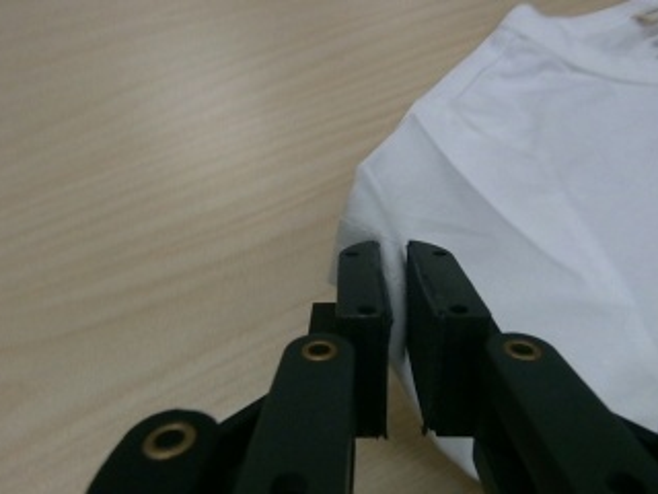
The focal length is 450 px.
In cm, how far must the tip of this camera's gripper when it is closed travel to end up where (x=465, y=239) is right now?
5.9

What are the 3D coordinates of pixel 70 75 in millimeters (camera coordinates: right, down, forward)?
(-131, -88, 235)

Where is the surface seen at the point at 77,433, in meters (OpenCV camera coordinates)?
(-0.072, 0.053, 0.131)

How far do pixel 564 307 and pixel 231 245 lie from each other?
0.114 meters

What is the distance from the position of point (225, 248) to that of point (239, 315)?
0.028 m

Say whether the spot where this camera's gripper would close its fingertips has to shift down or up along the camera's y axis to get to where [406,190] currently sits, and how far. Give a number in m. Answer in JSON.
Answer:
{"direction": "up", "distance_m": 0.030}

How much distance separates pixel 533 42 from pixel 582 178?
9.4cm

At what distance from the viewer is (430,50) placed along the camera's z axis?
8.86 inches

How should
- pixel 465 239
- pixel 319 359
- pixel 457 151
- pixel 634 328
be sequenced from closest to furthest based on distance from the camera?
pixel 319 359 → pixel 634 328 → pixel 465 239 → pixel 457 151

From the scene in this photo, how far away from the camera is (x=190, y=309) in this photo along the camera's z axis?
5.95 inches

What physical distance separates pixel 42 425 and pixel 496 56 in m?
0.237

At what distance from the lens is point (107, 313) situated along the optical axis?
153mm

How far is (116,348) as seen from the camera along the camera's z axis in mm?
145

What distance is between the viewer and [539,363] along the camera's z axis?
6.7 centimetres

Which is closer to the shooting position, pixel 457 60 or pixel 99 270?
pixel 99 270

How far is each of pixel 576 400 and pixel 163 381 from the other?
4.58 inches

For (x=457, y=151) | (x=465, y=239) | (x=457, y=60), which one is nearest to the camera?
(x=465, y=239)

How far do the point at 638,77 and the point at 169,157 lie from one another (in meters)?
0.218

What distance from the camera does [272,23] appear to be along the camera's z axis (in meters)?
0.250

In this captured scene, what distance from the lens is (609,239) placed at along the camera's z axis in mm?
153

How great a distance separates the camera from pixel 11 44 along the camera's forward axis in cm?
25.5

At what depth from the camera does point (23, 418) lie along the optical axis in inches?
5.32

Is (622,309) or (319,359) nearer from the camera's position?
(319,359)

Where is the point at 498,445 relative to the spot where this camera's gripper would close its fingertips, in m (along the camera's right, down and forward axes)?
(0.011, 0.025, -0.042)

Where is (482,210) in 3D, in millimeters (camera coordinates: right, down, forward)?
(58, -14, 166)

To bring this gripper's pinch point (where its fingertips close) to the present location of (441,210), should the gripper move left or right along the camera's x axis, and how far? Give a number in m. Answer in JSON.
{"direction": "right", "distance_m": 0.026}

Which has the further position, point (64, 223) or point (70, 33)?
point (70, 33)
